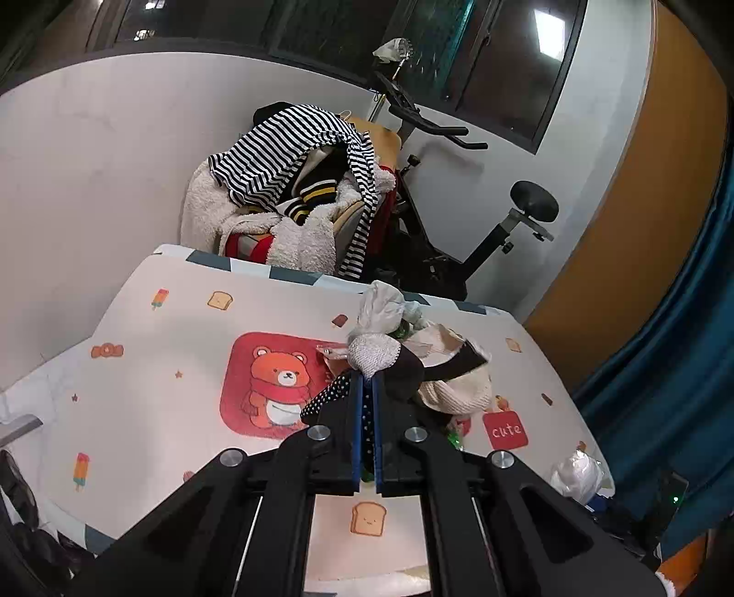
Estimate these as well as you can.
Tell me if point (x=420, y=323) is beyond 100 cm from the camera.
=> no
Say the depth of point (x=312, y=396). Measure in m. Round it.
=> 0.37 m
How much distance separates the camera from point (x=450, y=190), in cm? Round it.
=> 127 cm
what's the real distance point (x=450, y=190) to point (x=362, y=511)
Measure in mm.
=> 1350 mm
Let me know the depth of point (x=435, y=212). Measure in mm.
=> 1348 mm
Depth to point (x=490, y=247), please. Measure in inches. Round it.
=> 40 in
